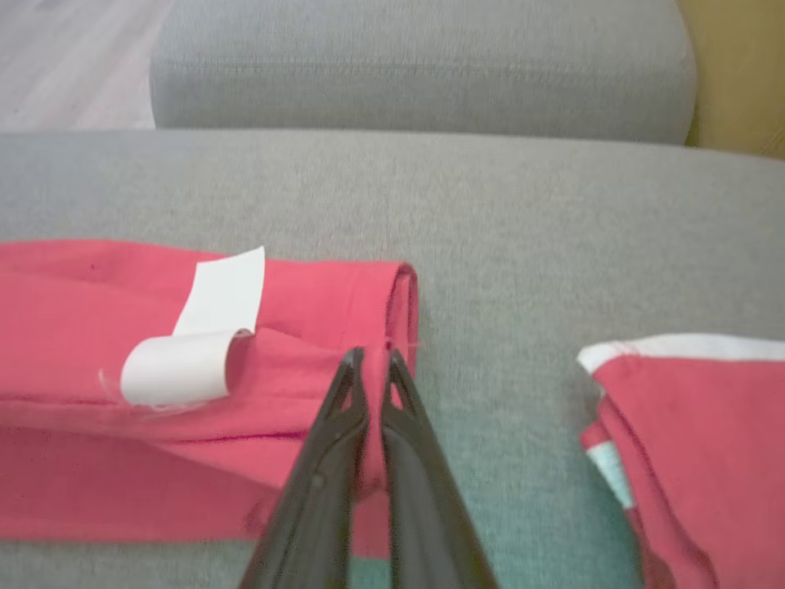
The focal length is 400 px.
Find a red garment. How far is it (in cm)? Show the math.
Location: (2, 448)
Edge pixels: (130, 243), (130, 540)
Span in the image = 540 − 243 = 297 px
Real span ≈ 11.9 cm
Distance = focal length × real span / span in the image = 400 × 11.9 / 297 = 16.0 cm
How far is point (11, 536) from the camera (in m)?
0.139
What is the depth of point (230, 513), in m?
0.136
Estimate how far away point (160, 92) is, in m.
0.405
